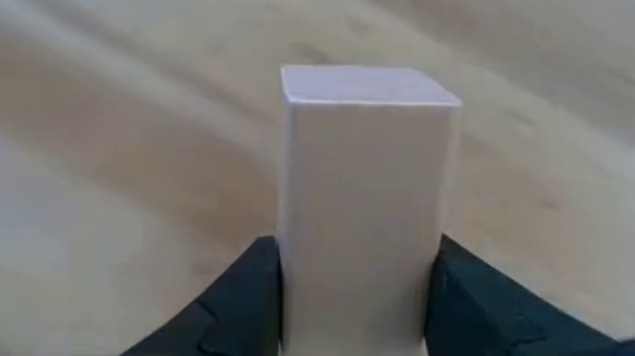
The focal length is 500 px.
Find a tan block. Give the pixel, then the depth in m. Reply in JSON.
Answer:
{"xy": [364, 208], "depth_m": 0.088}

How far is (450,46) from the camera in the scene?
148 mm

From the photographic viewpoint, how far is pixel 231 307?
72mm

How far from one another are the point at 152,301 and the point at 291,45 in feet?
0.333

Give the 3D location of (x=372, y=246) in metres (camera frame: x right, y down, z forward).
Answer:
(0.010, 0.012, 0.090)

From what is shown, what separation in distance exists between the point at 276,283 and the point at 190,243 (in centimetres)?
8.5

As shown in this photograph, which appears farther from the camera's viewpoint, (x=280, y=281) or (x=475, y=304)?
(x=280, y=281)

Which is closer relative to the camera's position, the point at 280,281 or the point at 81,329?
the point at 280,281

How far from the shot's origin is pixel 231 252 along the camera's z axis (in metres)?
0.168

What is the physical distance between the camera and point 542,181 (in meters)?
0.158

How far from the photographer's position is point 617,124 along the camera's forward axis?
0.500 ft

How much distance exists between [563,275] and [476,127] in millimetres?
59

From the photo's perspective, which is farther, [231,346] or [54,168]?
[54,168]

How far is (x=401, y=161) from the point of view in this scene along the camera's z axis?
85 mm

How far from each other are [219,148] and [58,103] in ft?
0.178

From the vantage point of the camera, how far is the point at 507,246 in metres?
0.164

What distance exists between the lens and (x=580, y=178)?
15.7 cm

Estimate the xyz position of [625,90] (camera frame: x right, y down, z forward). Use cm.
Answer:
(9.1, -2.6, 15.0)
